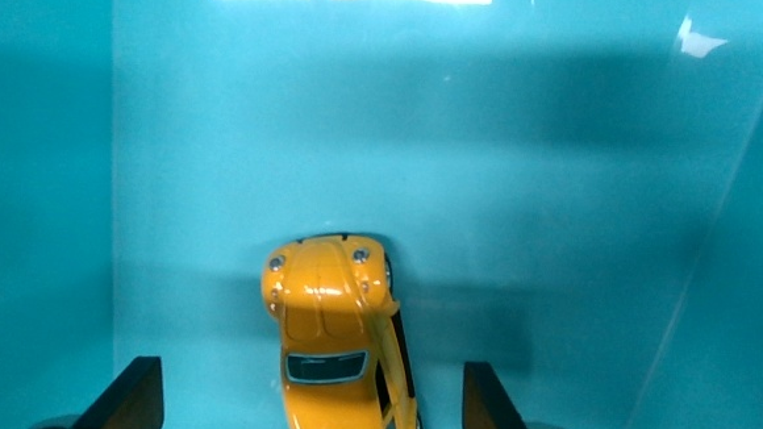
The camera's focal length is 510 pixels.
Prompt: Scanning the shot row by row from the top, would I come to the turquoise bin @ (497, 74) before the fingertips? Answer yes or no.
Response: yes

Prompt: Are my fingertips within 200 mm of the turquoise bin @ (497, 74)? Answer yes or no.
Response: yes

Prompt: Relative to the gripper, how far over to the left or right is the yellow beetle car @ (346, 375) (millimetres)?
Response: 10 right

